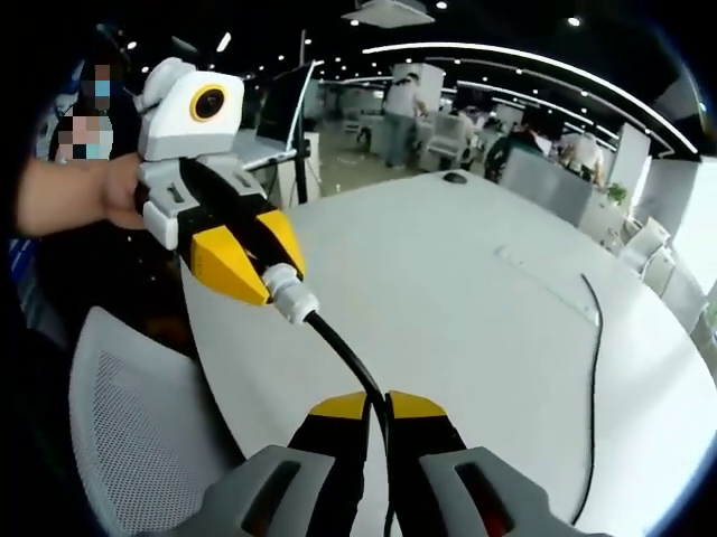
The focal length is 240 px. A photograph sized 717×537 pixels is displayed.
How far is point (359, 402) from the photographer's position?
0.304ft

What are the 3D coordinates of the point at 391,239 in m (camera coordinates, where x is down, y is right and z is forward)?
(-0.079, 0.046, 0.491)

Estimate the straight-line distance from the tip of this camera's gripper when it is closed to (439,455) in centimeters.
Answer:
7.7

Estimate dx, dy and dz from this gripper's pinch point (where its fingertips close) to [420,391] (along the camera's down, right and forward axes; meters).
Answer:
(0.073, 0.056, 0.129)

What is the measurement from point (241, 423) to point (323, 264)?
0.295m

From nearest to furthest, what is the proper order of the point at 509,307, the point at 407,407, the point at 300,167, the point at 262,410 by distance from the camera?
the point at 407,407, the point at 262,410, the point at 509,307, the point at 300,167

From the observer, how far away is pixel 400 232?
51.7 centimetres

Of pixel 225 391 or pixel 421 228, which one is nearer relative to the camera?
pixel 225 391

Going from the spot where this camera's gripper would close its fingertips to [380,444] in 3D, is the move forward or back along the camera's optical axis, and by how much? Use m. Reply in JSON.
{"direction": "forward", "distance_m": 0.079}

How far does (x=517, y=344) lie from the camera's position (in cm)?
30.4

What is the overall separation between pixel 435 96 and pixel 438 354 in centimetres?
512.4

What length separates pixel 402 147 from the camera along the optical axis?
3089 millimetres

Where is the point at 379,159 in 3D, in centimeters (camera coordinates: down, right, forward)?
(-194.4, 15.8, 355.2)

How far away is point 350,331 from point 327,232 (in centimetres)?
26.2

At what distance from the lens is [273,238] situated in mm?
121

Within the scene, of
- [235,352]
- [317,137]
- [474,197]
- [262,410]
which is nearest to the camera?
[262,410]

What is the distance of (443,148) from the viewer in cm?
247.7

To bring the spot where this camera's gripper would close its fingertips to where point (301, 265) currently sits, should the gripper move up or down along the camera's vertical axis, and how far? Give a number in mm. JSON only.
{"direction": "up", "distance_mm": 68}

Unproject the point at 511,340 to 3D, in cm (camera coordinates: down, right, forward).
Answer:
(9.7, 21.8, 30.9)

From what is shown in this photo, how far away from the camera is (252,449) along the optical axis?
0.183 m

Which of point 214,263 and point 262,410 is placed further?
point 262,410

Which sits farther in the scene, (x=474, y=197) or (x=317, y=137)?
(x=317, y=137)

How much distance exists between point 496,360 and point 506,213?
0.586m

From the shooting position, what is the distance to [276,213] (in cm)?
13.5

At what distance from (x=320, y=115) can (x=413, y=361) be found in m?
5.498

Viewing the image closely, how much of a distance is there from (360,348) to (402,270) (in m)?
0.176

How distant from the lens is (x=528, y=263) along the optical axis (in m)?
0.467
